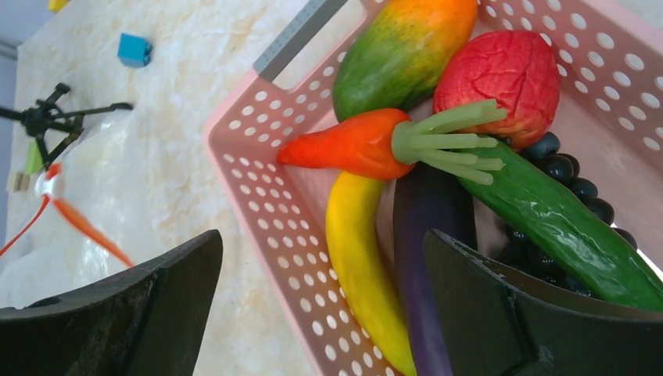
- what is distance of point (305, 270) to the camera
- Somewhere near 8.9 in.
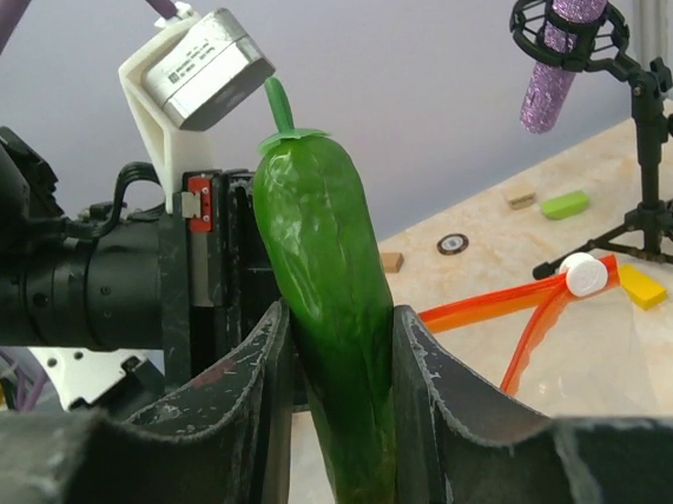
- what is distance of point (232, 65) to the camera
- Somewhere near 7.1 in.
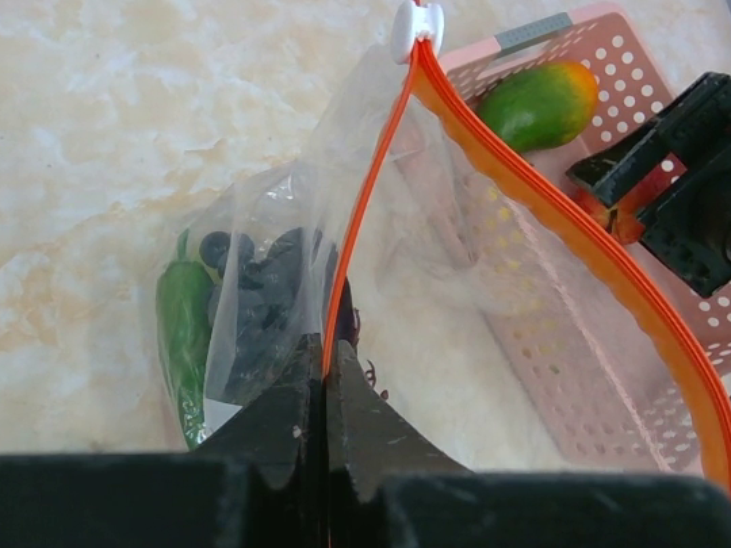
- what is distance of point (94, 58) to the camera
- Somewhere near 13.6 in.
